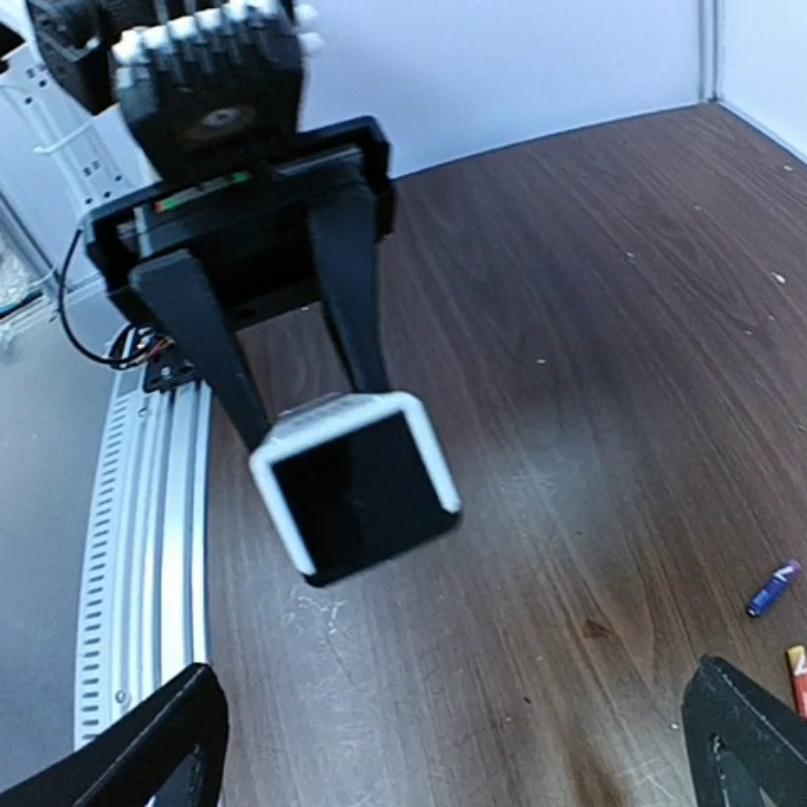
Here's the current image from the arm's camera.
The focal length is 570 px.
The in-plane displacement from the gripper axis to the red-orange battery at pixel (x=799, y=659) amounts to 196 millimeters right and 149 millimeters down.
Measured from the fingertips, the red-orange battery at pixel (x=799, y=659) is 271 millimeters away.
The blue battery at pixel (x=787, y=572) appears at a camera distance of 289 millimeters.
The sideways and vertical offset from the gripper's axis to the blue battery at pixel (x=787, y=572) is 201 millimeters right and 123 millimeters down.
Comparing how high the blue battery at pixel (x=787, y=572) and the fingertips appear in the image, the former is higher.
